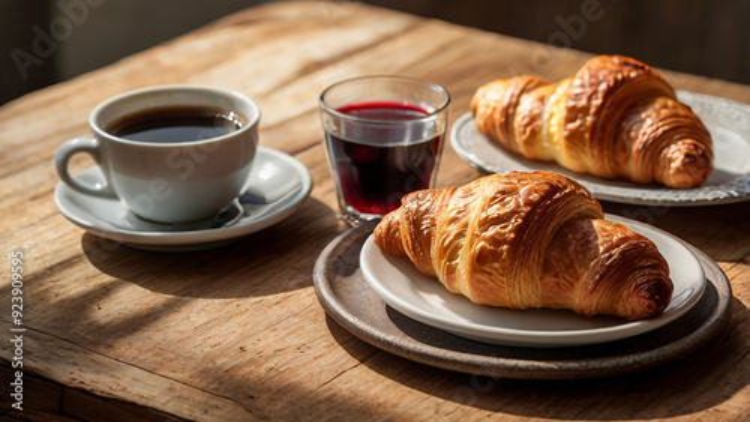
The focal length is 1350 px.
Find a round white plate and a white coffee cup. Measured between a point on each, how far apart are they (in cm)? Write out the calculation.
Round white plate: at (528, 320), depth ≈ 66.4 cm
White coffee cup: at (168, 161), depth ≈ 76.0 cm
Offset in the image plane ≈ 20.9 cm
Depth offset = 76.0 - 66.4 = 9.6 cm
Distance = √(offset in the image plane² + depth offset²) = √(20.9² + 9.6²) = 23.0 cm
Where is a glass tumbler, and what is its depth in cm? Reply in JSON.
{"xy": [381, 140], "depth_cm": 79.1}
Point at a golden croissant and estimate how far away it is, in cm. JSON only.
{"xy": [530, 247], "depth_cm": 65.9}
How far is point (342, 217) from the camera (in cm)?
81.6
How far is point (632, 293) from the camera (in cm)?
64.3
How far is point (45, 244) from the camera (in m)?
0.786
